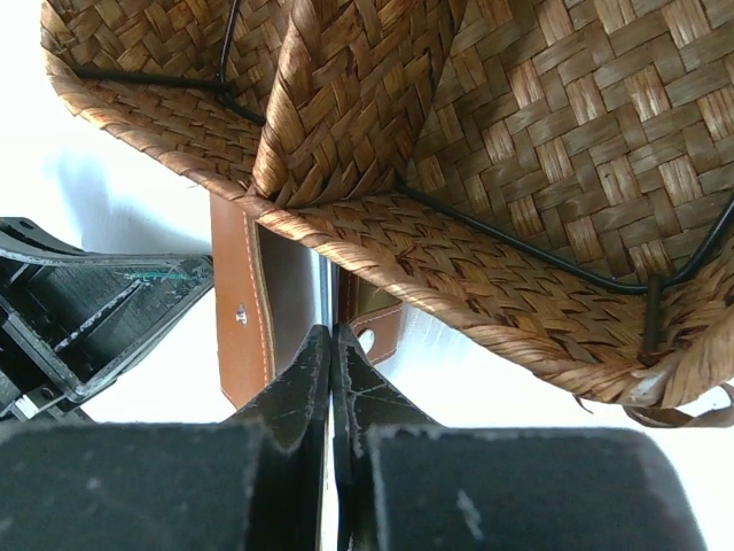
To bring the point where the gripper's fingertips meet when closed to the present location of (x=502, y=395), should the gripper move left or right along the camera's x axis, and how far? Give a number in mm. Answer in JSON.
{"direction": "right", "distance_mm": 59}

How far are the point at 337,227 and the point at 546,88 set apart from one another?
0.082 m

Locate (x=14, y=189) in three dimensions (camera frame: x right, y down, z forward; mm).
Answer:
(-245, -59, 326)

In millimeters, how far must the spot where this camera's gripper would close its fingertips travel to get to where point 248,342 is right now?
58

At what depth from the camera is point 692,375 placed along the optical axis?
7.6 centimetres

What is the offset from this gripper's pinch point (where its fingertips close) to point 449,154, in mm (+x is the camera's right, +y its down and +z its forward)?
(38, -58, 19)

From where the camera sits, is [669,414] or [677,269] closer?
[669,414]

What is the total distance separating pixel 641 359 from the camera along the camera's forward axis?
0.087 m

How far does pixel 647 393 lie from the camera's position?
0.080m

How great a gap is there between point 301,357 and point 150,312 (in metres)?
0.143

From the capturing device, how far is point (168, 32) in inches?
7.04

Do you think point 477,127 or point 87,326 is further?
point 87,326

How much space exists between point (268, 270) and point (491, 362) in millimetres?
86

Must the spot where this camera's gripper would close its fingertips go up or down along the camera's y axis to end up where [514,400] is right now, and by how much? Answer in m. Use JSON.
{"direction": "down", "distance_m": 0.026}

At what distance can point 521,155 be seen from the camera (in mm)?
157

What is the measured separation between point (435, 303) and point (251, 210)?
49 mm

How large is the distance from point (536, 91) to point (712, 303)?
0.290 feet

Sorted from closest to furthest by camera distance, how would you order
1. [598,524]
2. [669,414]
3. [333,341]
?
[598,524] → [669,414] → [333,341]

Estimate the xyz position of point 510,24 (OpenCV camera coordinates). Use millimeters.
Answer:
(43, -75, 152)

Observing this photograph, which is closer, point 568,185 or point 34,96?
point 568,185

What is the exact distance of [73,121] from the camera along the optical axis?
27.7 centimetres

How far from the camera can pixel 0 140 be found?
0.323 m

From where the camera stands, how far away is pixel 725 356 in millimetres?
74

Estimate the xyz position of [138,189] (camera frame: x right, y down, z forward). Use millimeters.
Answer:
(-123, -46, 259)

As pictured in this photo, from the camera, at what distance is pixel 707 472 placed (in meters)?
0.152

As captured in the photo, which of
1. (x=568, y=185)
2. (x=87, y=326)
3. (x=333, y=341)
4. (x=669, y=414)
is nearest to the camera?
(x=669, y=414)
